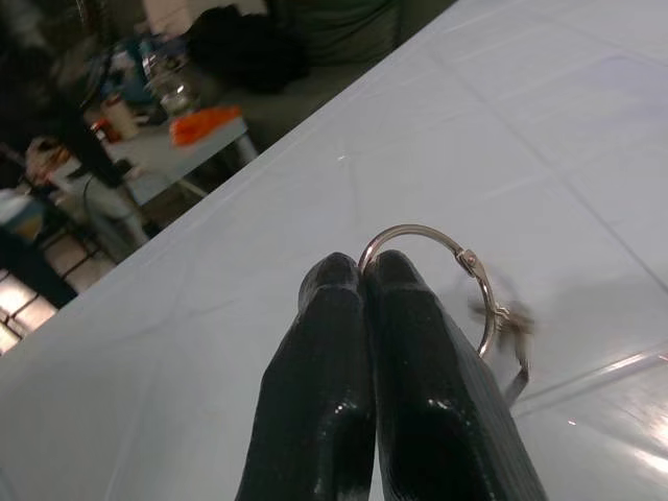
what is distance of the spot at pixel (638, 339) to the camera
I need it in millimeters.
Answer: 138mm
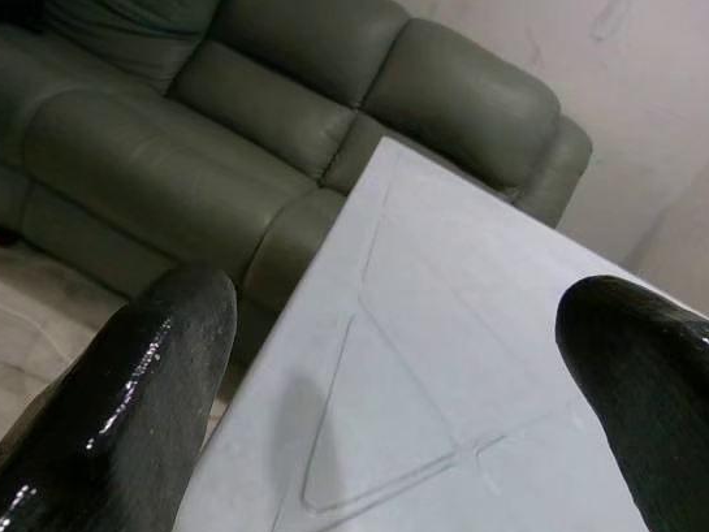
what is distance of the spot at pixel (203, 402) to the camera
I need it in millimeters.
Answer: 84mm
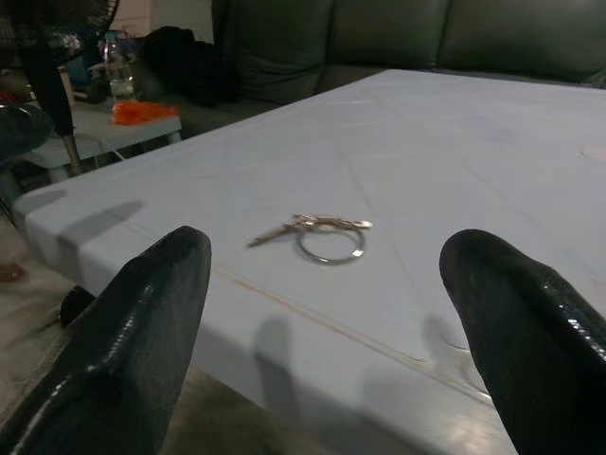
what is distance of the spot at pixel (392, 155) to the camera
I need it in millimeters.
Answer: 375mm
